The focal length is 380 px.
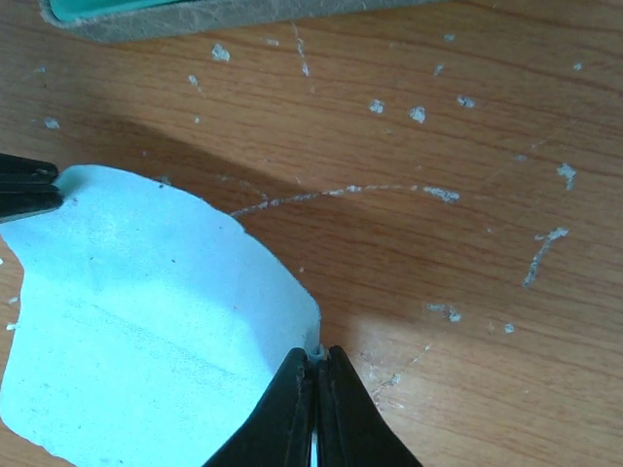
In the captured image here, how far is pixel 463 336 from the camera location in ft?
0.397

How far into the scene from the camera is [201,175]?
0.128 m

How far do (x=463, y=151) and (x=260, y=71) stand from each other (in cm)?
6.7

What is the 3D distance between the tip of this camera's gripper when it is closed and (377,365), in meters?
0.040

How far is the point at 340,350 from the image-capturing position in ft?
0.291

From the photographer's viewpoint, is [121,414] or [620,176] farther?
[121,414]

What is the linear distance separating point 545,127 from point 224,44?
0.099 metres

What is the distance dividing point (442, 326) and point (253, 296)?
6.2 cm

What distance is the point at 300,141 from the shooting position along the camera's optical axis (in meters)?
0.120

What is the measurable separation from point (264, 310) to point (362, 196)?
4.8 cm

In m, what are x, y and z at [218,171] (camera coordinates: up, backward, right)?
(0.020, -0.126, -0.031)

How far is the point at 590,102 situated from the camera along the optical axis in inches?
4.09

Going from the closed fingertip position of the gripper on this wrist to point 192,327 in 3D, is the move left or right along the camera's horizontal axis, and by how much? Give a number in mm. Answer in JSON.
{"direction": "left", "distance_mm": 43}

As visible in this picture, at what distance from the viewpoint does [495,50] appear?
0.106m

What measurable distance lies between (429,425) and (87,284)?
0.130m

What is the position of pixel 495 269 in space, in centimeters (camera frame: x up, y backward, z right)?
(-1.2, -11.6, 5.6)

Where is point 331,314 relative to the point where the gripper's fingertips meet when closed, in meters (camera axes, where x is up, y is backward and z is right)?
(0.005, -0.032, 0.005)

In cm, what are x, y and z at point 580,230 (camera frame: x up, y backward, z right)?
(0.0, -11.0, 7.8)

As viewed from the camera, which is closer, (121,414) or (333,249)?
(333,249)

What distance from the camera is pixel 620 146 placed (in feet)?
0.343

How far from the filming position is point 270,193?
124 mm

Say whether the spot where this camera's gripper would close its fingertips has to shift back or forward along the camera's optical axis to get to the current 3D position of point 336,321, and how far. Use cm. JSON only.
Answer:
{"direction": "forward", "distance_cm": 3.2}

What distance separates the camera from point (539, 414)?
4.76 inches

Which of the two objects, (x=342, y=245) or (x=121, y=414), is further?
(x=121, y=414)

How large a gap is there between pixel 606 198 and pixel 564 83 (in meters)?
0.035
